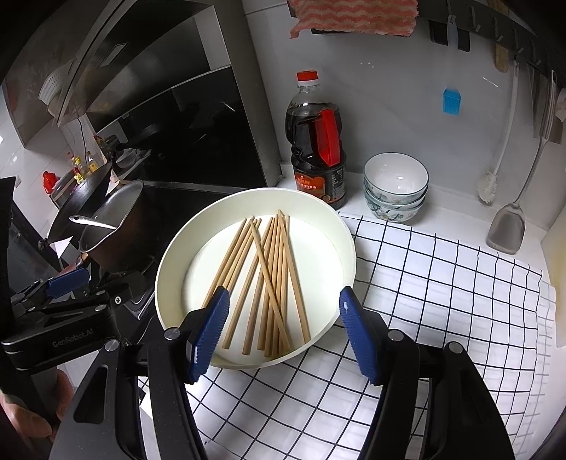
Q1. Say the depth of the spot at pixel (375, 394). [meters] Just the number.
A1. 0.208

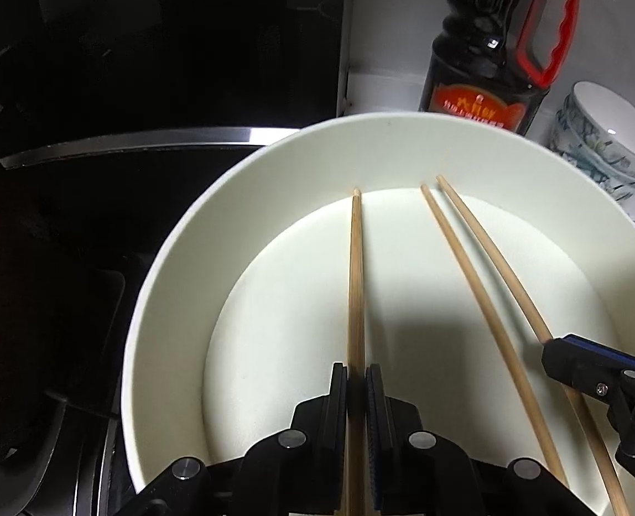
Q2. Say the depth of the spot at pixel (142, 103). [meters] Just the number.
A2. 0.279

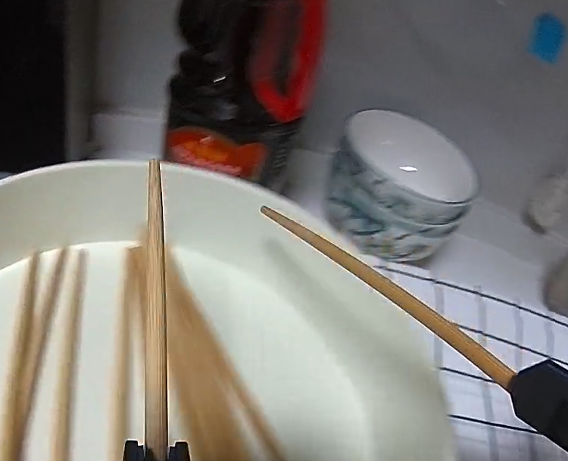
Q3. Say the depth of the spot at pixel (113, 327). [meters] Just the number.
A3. 0.238

